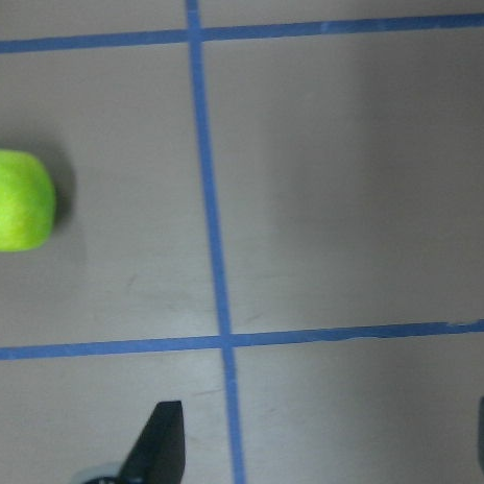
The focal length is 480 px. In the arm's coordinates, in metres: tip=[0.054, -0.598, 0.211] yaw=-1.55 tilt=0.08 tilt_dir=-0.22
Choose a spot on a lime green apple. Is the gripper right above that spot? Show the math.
Lime green apple: at (3, 187)
Where the gripper would land: (304, 301)
Error right in the image ≈ -0.198 m
Error up in the image ≈ 0.088 m
Image right, in the arm's axes = (cos(yaw), sin(yaw)) = (cos(-1.55), sin(-1.55)) = (0.021, -1.000)
Image up, in the arm's axes = (-sin(yaw), cos(yaw)) = (1.000, 0.021)
Move = error right · image right + error up · image up = -0.198 · (0.021, -1.000) + 0.088 · (1.000, 0.021) = (0.084, 0.200) m
Goal = tip + move = (0.054, -0.598) + (0.084, 0.200) = (0.138, -0.398) m
Length of the move = √(0.084² + 0.200²) = 0.217 m
Lined up (within 0.02 m)? 0.217 ≥ 0.02, so no
